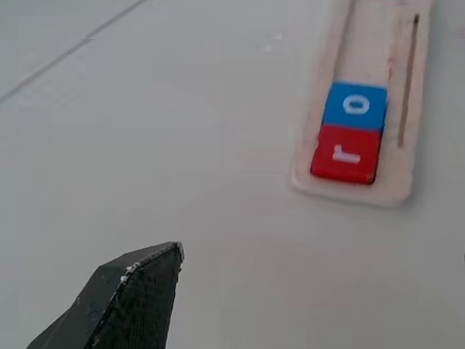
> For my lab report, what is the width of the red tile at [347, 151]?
The breadth of the red tile at [347, 151] is about 31 mm.
